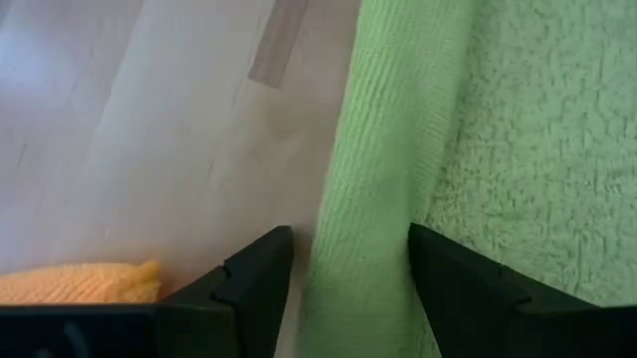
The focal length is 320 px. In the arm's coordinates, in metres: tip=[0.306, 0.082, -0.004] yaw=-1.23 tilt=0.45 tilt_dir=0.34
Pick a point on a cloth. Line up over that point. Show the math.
Cloth: at (531, 200)
Where the gripper would land: (351, 238)
Gap right in the picture ≈ 0.058 m
Gap up in the picture ≈ 0.012 m
Picture right, in the arm's axes = (cos(yaw), sin(yaw)) = (cos(-1.23), sin(-1.23)) = (0.334, -0.942)
Picture up, in the arm's axes = (-sin(yaw), cos(yaw)) = (0.942, 0.334)
Move = gap right × picture right + gap up × picture up = 0.058 × (0.334, -0.942) + 0.012 × (0.942, 0.334) = (0.031, -0.051) m
New position = tip + move = (0.306, 0.082) + (0.031, -0.051) = (0.337, 0.031) m
Length of the move = √(0.031² + (-0.051)²) = 0.060 m
Lined up to begin with (within 0.02 m)? 0.060 ≥ 0.02, so no
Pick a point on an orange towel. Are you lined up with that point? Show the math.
Orange towel: at (87, 282)
Where the gripper would land: (351, 238)
Gap right in the picture ≈ -0.077 m
Gap up in the picture ≈ -0.012 m
Picture right, in the arm's axes = (cos(yaw), sin(yaw)) = (cos(-1.23), sin(-1.23)) = (0.334, -0.942)
Picture up, in the arm's axes = (-sin(yaw), cos(yaw)) = (0.942, 0.334)
Move = gap right × picture right + gap up × picture up = -0.077 × (0.334, -0.942) + (-0.012) × (0.942, 0.334) = (-0.037, 0.069) m
New position = tip + move = (0.306, 0.082) + (-0.037, 0.069) = (0.269, 0.151) m
Length of the move = √((-0.037)² + 0.069²) = 0.078 m
Lined up (within 0.02 m)? 0.078 ≥ 0.02, so no
